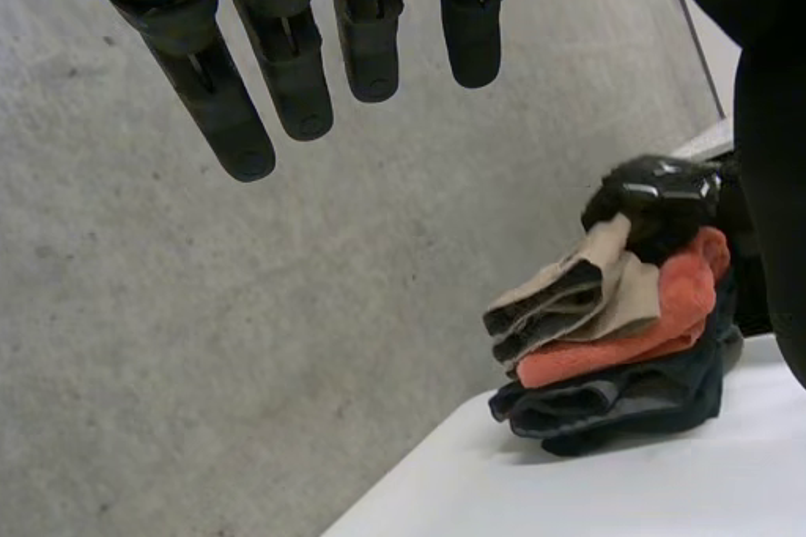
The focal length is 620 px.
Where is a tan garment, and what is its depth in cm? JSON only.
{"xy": [561, 298], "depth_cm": 57.4}
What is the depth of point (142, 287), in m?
0.632
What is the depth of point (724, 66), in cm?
241.5
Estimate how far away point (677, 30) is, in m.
2.342
